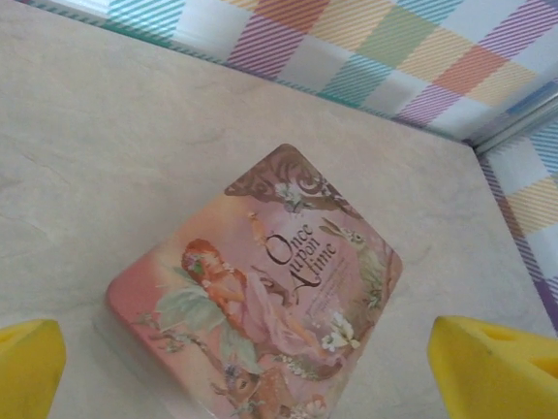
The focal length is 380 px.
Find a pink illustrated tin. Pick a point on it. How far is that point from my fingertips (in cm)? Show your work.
Where the fingertips would meet: at (245, 338), depth: about 9.3 cm
Pink illustrated tin: at (259, 290), depth: about 29.9 cm
Ahead = object depth - fingertip depth = 29.9 - 9.3 = 20.6 cm
Right of the fingertips: about 1.2 cm
Down from the fingertips: about 4.0 cm
Straight-line distance = sqrt(ahead^2 + right^2 + down^2) = sqrt(20.6^2 + 1.2^2 + 4.0^2) = 21.0 cm
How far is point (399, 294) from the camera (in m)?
0.49
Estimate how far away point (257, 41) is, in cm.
54.3
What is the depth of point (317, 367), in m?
0.29
